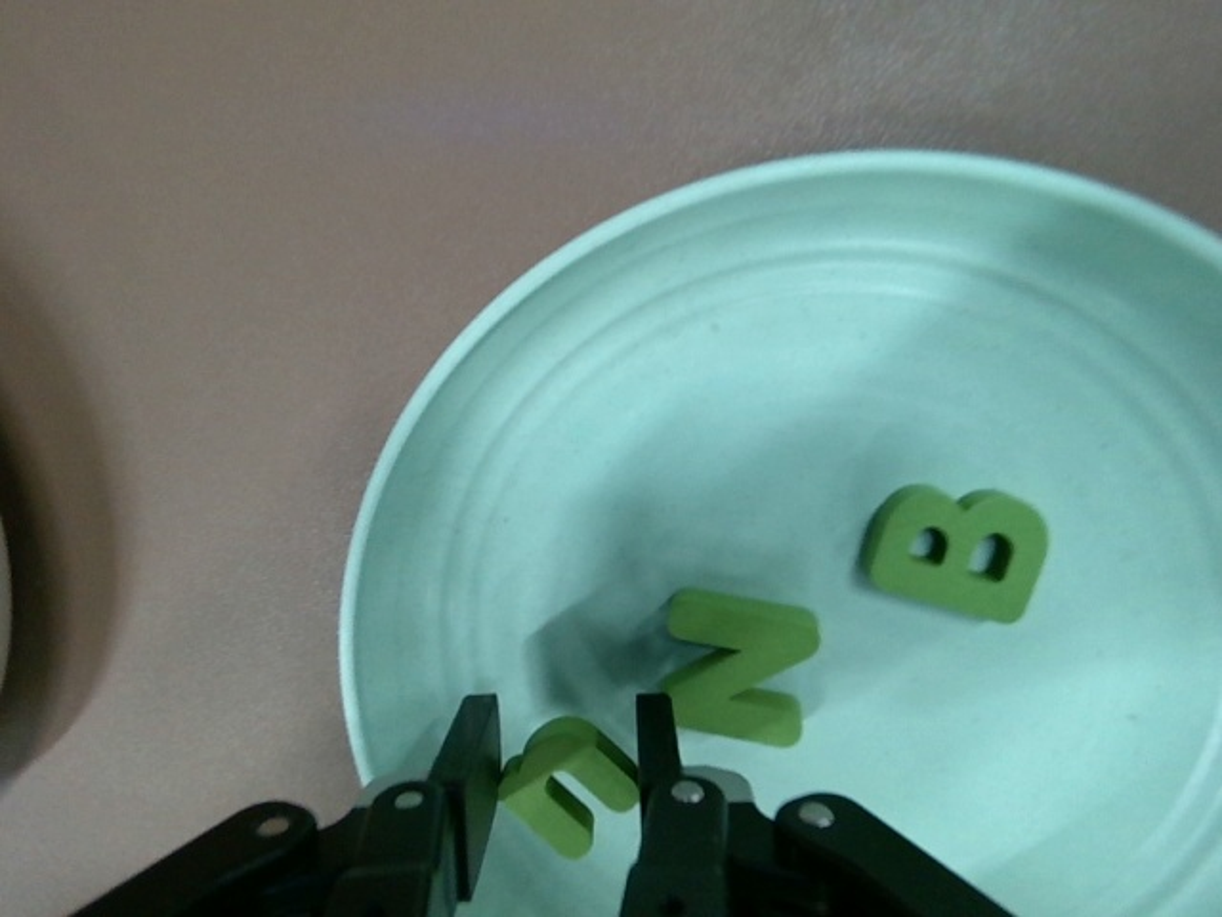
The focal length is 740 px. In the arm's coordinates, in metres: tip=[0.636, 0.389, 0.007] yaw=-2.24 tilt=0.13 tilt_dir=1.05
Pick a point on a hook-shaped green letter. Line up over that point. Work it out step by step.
Hook-shaped green letter: pixel (556, 820)
Going straight down, the gripper lands at: (567, 730)
Error right in the image ~ -0.001 m
Error up in the image ~ -0.015 m
Image right, in the arm's axes = (cos(yaw), sin(yaw)) = (cos(-2.24), sin(-2.24)) = (-0.620, -0.784)
Image up, in the arm's axes = (-sin(yaw), cos(yaw)) = (0.784, -0.620)
Move = error right * image right + error up * image up = -0.001 * (-0.620, -0.784) + (-0.015) * (0.784, -0.620) = (-0.011, 0.010) m
Goal = tip + move = (0.636, 0.389) + (-0.011, 0.010) = (0.625, 0.399) m
Length of the move = sqrt((-0.011)**2 + 0.010**2) = 0.015 m
Lined up already (within 0.02 m)? 0.015 < 0.02, so yes
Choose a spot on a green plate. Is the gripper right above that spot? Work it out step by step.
Green plate: pixel (382, 554)
Going straight down, the gripper lands at: (567, 730)
Error right in the image ~ -0.039 m
Error up in the image ~ 0.040 m
Image right, in the arm's axes = (cos(yaw), sin(yaw)) = (cos(-2.24), sin(-2.24)) = (-0.620, -0.784)
Image up, in the arm's axes = (-sin(yaw), cos(yaw)) = (0.784, -0.620)
Move = error right * image right + error up * image up = -0.039 * (-0.620, -0.784) + 0.040 * (0.784, -0.620) = (0.056, 0.006) m
Goal = tip + move = (0.636, 0.389) + (0.056, 0.006) = (0.692, 0.395) m
Length of the move = sqrt(0.056**2 + 0.006**2) = 0.056 m
Lined up (within 0.02 m)? 0.056 >= 0.02, so no
